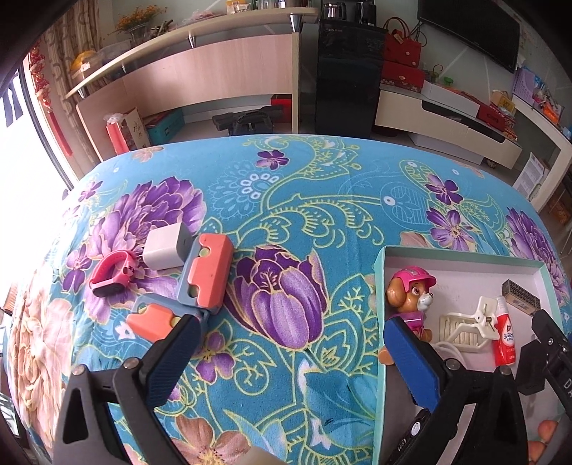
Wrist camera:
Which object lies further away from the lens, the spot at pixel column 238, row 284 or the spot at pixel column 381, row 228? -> The spot at pixel column 381, row 228
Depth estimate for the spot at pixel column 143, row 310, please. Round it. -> 15 centimetres
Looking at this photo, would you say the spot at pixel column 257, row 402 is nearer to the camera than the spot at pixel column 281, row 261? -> Yep
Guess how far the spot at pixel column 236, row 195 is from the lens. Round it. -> 24 centimetres
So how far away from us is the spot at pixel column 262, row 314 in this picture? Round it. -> 17 centimetres
